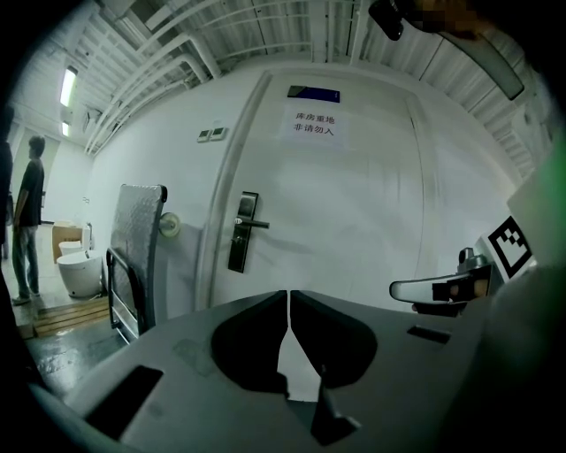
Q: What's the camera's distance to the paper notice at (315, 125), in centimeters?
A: 51.2
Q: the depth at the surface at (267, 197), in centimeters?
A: 51.4
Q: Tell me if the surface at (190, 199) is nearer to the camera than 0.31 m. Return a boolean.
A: false
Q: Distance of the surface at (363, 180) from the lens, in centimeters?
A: 47.4
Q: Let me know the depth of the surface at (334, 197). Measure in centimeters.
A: 48.1
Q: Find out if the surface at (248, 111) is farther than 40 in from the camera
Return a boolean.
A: false
